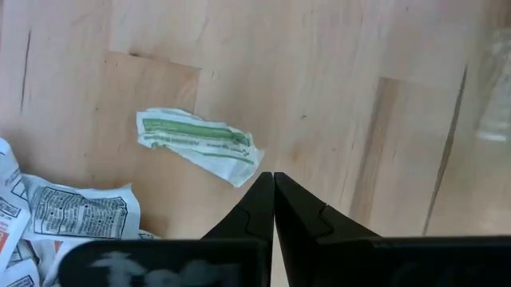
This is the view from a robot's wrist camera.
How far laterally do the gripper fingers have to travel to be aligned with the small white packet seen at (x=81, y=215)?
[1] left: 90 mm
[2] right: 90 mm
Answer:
[1] left: 90 mm
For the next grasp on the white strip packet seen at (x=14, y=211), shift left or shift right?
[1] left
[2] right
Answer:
[1] left
